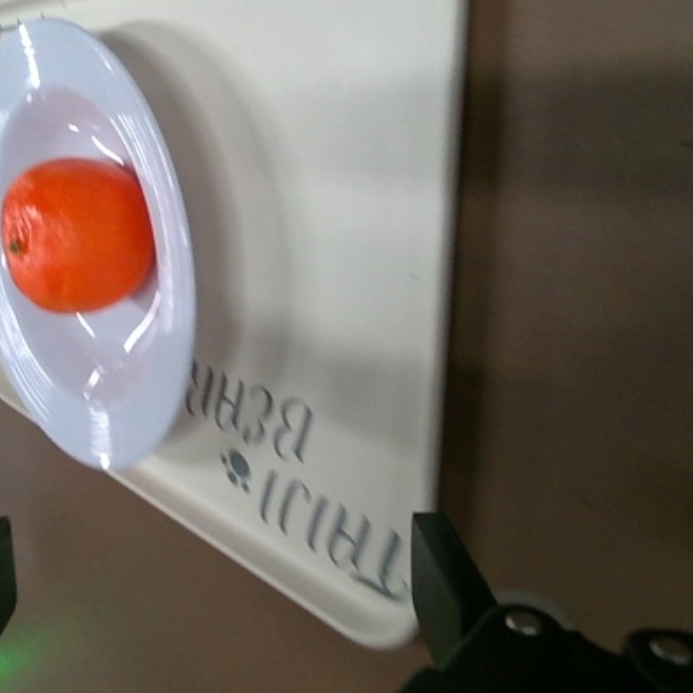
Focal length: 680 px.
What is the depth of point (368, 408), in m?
0.251
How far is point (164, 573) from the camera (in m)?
0.390
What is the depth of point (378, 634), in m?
0.256
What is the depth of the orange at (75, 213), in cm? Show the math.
True span ≈ 6.9 cm
Edge pixels: (72, 158), (81, 311)
Span in the image = √((81 − 72)² + (311 − 158)²) = 153 px
Depth = focal length × true span ÷ span in the image = 680 × 6.9 ÷ 153 = 30.7 cm
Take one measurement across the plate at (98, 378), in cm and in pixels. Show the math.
True span ≈ 21.7 cm
Edge pixels: (44, 19), (114, 468)
Span in the image = √((114 − 44)² + (468 − 19)²) = 454 px
